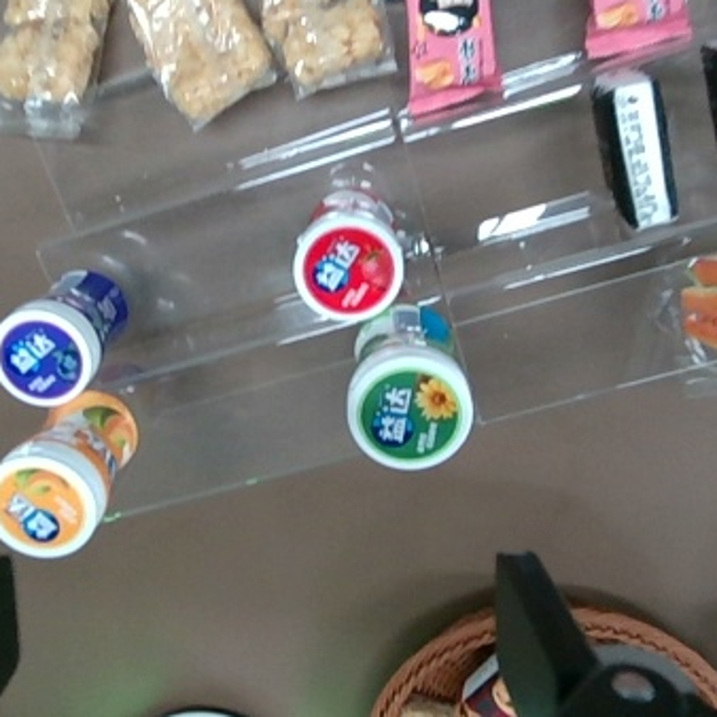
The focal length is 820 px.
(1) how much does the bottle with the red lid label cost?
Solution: i can't tell its price from the photo.
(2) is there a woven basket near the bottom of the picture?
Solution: yes, there is
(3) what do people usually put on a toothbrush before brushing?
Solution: toothpaste
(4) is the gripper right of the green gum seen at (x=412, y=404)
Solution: no
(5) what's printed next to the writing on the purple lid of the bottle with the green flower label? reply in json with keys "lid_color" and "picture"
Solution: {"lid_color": "green and white, not purple", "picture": "a yellow flower"}
